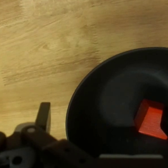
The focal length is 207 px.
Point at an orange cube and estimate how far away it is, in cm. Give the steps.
Location: (153, 119)
Edges: (149, 135), (158, 102)
Span in the image = sqrt((158 - 149)^2 + (135 - 102)^2) = 34 px
True span: about 4.2 cm
Distance = focal length * true span / span in the image = 207 * 4.2 / 34 = 25.6 cm
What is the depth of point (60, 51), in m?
0.27
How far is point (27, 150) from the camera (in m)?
0.11
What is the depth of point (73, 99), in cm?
22.2
